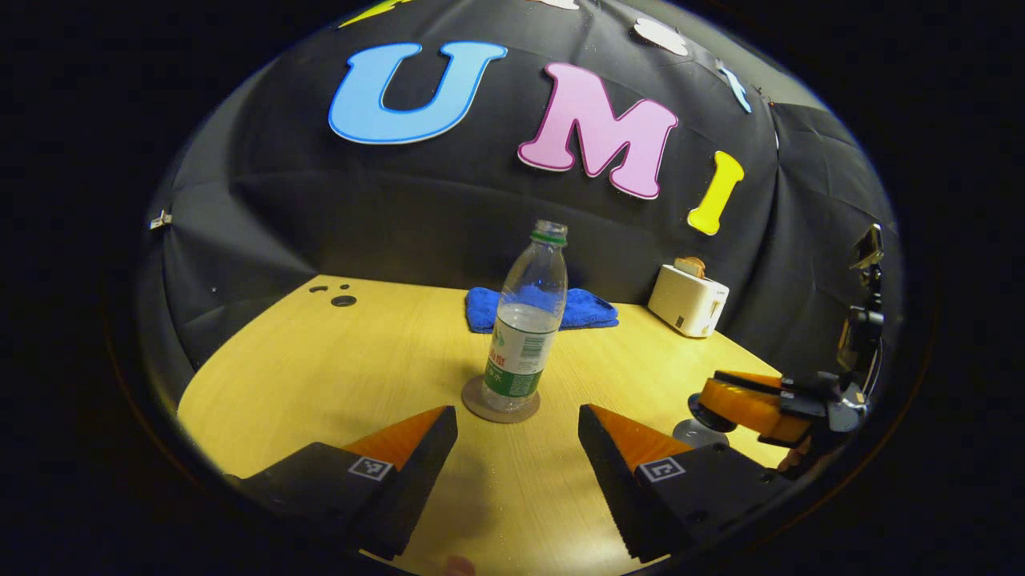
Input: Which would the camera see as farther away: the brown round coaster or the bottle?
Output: The brown round coaster
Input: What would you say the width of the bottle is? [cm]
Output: About 5.8cm
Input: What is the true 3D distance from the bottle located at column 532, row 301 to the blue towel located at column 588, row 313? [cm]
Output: About 35.0cm
